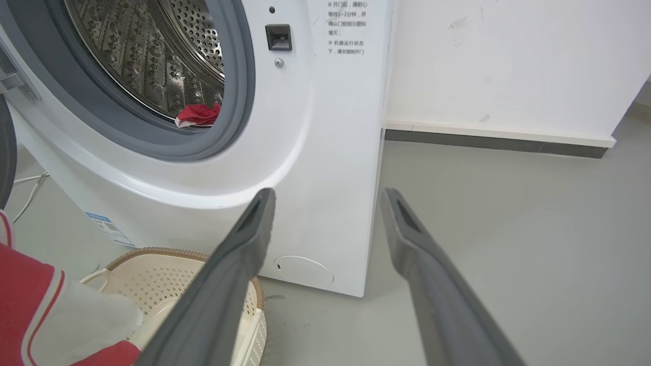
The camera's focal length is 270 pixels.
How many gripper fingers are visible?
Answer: Two gripper fingers
How far apart, point to point, are the dark skirting located at (x=495, y=140) and the spot at (x=296, y=338)? (in cm)
Answer: 80.7
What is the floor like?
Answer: The floor is smooth, plain and grey.
Give the depth of the dark skirting located at (x=495, y=140) relative to the camera. (in cm)
Answer: 84.4
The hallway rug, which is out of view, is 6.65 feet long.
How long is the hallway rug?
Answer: The hallway rug is 6.65 feet long.
I'm trying to figure out if the spot at (x=264, y=20) or the spot at (x=584, y=122) is closer to the camera. Which?
Answer: spot at (x=264, y=20)
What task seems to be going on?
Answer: Doing laundry
